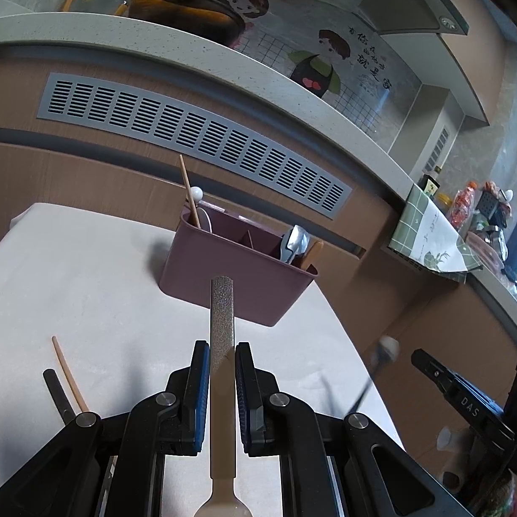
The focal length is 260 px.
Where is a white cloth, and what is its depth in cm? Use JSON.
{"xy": [70, 274], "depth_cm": 27.8}
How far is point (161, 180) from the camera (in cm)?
39.7
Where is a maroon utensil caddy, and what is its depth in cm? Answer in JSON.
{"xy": [241, 251], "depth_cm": 28.8}
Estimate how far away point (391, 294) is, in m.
0.699
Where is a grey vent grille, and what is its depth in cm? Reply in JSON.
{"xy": [127, 111], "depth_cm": 31.0}
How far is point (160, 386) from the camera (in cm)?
22.5
